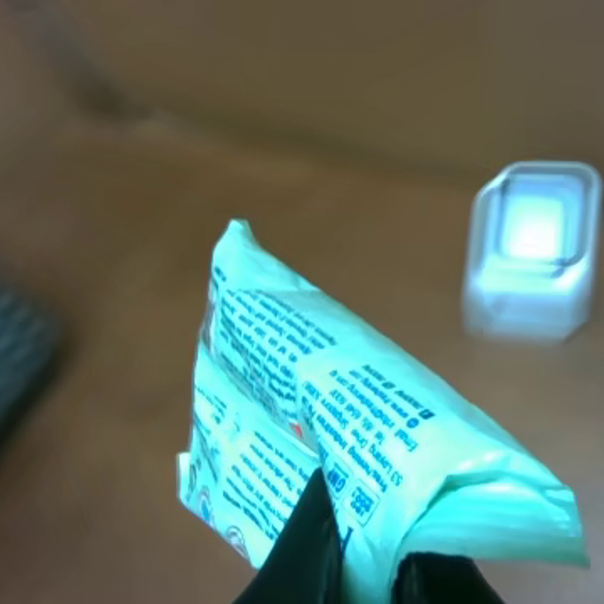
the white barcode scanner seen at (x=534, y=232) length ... 6.2 inches
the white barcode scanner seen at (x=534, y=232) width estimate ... 4.1 inches
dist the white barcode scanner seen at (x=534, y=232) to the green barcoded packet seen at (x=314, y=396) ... 15.9 inches
